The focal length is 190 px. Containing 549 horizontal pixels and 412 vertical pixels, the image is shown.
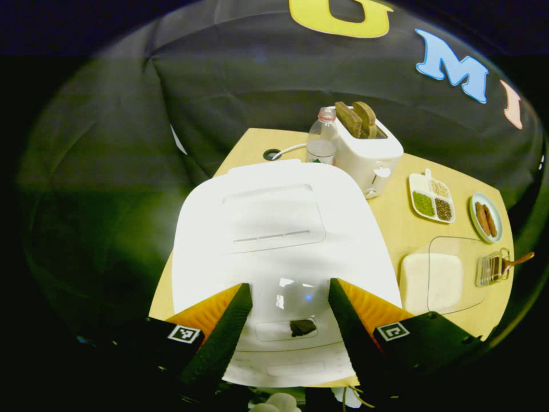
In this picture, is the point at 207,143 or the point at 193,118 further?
the point at 207,143

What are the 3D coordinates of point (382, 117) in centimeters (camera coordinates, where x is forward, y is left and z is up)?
(129.8, -99.0, 95.0)

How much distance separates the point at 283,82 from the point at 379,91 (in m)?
0.854

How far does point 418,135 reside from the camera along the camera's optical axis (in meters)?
1.301

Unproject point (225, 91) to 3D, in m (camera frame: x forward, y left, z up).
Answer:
(1.371, 0.493, 1.231)

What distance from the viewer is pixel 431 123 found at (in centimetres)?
112.4

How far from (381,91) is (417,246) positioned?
4.800ft

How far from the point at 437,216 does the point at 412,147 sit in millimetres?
982

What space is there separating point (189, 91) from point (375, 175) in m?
1.801

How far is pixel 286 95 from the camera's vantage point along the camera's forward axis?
1.385 metres

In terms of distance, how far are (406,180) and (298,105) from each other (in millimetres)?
1219

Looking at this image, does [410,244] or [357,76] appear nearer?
[410,244]

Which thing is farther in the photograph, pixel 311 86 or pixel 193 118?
pixel 193 118

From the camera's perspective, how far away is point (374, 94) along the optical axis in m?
1.140

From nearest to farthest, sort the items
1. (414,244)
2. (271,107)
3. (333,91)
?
(414,244), (333,91), (271,107)

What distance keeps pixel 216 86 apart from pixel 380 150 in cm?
154.6

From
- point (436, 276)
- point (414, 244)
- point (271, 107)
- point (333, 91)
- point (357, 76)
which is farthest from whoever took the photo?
point (271, 107)

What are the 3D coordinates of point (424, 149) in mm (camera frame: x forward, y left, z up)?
(1410, -1618, 725)

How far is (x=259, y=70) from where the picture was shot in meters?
1.179

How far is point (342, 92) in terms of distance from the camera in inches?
48.28

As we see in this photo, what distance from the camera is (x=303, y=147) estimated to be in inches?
56.99

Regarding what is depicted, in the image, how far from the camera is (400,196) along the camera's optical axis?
111.6cm

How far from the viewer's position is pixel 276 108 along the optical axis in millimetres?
1515
